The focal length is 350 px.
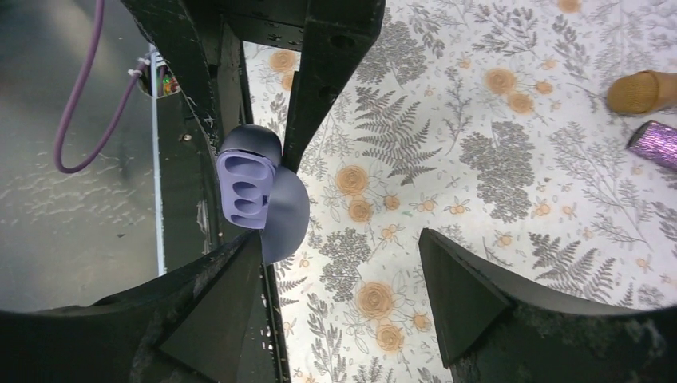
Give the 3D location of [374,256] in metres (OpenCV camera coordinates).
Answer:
(0.038, 0.071, 0.402)

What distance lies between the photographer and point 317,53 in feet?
0.382

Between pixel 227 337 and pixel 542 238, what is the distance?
383 millimetres

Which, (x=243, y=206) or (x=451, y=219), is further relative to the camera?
(x=451, y=219)

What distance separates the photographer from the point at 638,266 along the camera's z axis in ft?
1.202

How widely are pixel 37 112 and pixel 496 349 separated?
696 millimetres

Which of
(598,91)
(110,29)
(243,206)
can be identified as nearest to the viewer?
(243,206)

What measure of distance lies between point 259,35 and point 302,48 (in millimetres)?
60

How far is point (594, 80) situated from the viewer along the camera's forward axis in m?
0.438

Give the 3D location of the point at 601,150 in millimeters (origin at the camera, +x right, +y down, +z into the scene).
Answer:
(311, -54, 409)

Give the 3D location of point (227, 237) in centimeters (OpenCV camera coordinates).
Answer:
(-14.1, 5.2, 42.9)

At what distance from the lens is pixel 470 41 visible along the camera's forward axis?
1.569 ft

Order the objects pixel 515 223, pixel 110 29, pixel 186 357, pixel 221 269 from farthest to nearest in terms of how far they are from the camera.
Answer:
pixel 110 29
pixel 515 223
pixel 221 269
pixel 186 357

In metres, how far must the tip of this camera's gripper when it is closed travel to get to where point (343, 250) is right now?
0.264

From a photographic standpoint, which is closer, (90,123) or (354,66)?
(354,66)

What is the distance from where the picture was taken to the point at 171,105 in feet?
1.637

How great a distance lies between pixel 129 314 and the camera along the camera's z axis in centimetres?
6.1

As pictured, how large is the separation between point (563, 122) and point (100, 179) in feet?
2.025

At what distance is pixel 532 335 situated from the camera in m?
0.063

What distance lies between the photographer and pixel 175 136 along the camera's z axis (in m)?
0.480

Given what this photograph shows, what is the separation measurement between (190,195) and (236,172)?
0.334 m

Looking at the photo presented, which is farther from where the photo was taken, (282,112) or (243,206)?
(282,112)

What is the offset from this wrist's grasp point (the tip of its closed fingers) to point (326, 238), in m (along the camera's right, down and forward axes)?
(-0.018, 0.033, 0.266)

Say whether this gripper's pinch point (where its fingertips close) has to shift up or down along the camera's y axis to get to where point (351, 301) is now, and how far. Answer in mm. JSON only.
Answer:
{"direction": "down", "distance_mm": 101}

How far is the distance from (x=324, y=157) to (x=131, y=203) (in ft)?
0.872

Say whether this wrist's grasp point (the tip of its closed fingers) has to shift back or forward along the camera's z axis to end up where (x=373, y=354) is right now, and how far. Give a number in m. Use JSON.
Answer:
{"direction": "forward", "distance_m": 0.221}

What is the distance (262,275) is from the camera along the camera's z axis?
0.411 metres
